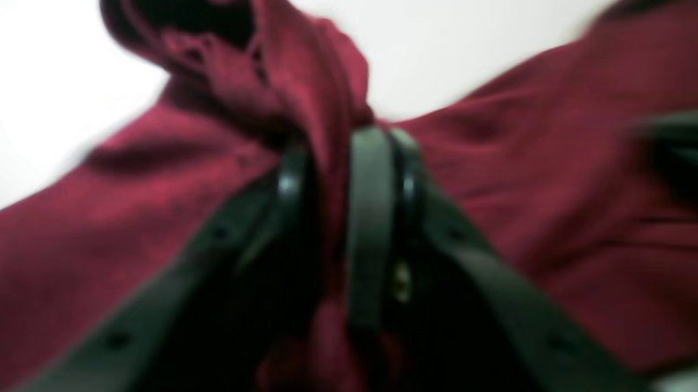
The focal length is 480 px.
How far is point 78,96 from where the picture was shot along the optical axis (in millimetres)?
213

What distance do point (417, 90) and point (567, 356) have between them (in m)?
0.19

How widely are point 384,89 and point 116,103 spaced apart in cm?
12.3

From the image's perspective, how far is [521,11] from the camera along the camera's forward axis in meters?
0.25

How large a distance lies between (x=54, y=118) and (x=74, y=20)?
0.05 m

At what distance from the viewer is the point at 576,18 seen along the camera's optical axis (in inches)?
9.90

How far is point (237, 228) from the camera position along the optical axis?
8.8 centimetres

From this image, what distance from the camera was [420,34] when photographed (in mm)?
239

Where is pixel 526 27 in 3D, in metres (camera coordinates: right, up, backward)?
(0.090, 0.087, -0.247)

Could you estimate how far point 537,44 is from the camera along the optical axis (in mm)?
245

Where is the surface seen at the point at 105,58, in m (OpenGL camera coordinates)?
(-0.112, 0.063, -0.218)

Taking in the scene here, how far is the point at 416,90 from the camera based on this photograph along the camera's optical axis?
0.763 feet

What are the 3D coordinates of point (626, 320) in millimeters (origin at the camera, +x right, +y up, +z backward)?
(102, -46, -179)

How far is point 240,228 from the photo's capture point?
0.09 metres

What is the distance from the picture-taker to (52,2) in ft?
0.72
